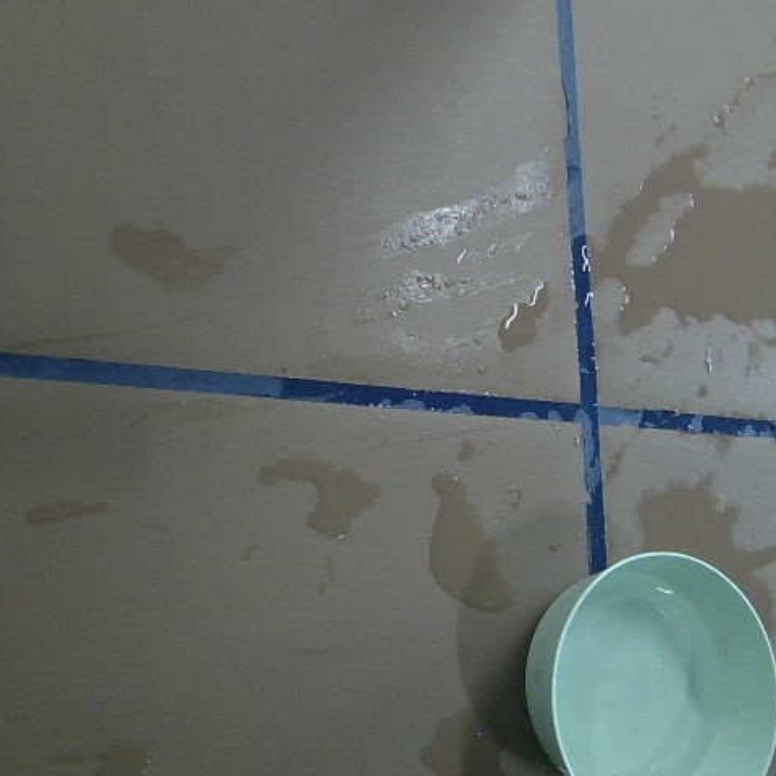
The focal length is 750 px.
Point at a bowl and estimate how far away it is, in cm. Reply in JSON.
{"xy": [653, 671], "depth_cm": 36.6}
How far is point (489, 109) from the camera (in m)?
0.410
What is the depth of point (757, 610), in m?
0.402
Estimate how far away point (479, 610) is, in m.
0.348
